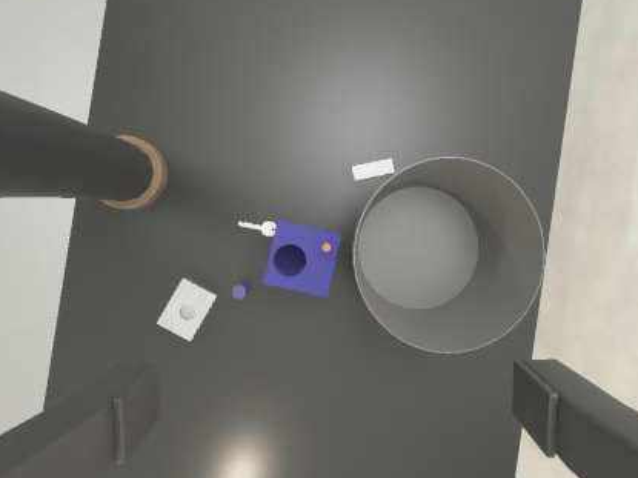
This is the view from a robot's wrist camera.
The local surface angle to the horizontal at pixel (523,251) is 83 deg.
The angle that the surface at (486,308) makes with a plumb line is 9 deg.
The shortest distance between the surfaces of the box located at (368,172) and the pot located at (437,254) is 2.2 centimeters.
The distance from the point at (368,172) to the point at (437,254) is 14.4 centimeters.
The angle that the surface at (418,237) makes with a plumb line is 90 deg.
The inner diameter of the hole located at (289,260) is 3.6 centimeters.
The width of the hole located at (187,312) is 2.0 centimeters.
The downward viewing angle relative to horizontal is 87 deg.
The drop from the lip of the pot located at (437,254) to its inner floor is 11.5 centimeters.
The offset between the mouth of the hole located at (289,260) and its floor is 6.4 centimeters.
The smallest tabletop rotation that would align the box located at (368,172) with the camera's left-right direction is 12 deg.
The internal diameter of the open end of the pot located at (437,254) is 20.1 centimeters.
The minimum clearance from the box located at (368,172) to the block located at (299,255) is 7.3 centimeters.
